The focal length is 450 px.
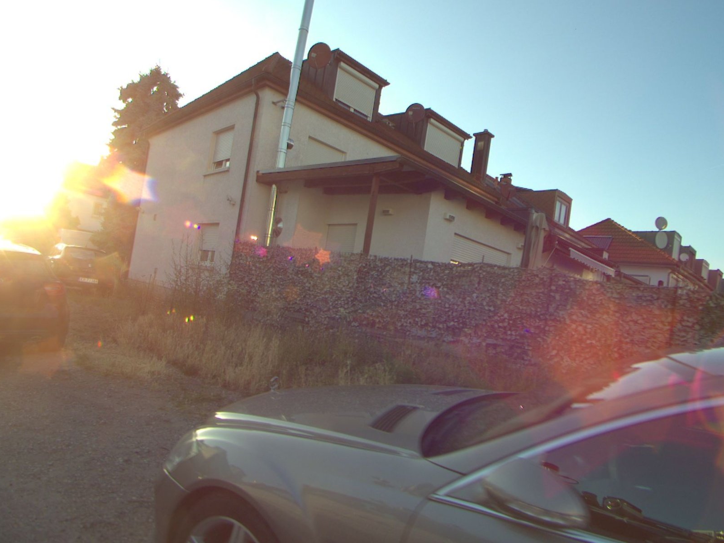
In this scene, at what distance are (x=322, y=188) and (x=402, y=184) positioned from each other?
7.98ft

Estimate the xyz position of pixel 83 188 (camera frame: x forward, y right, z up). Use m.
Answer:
(33.96, -21.38, 6.15)

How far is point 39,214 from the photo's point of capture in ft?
93.7

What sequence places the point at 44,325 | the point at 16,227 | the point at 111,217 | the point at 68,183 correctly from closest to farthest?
the point at 44,325 < the point at 111,217 < the point at 16,227 < the point at 68,183

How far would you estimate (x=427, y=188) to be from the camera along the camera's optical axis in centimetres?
870

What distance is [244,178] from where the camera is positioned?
449 inches

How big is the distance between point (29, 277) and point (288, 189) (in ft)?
20.6

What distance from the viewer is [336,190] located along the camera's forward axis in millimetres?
10662

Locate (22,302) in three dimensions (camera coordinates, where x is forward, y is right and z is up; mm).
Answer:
(5455, -4221, -375)

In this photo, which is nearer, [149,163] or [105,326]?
[105,326]

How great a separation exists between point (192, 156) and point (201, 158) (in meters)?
0.75

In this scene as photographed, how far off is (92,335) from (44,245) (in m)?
26.2

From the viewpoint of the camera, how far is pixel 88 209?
33.9 m

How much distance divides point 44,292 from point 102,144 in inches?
679

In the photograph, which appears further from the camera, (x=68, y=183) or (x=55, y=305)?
(x=68, y=183)

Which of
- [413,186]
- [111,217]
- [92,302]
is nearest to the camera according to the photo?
[413,186]

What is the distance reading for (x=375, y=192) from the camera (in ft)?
26.7

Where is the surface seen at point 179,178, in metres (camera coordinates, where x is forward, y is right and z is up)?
(14.47, -5.94, 2.89)

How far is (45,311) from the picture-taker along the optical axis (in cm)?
555

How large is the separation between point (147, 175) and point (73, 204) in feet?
70.1

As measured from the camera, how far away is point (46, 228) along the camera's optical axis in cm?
2943

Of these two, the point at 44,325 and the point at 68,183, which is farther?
the point at 68,183

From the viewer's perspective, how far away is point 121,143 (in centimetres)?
2042
